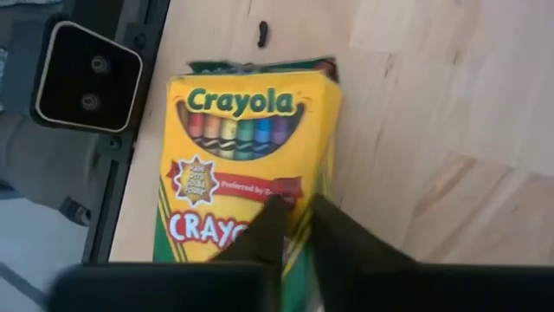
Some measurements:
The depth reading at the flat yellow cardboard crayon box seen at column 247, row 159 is 98 mm.
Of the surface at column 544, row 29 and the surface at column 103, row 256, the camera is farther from the surface at column 103, row 256.
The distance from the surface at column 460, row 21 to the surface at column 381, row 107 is 41 mm.
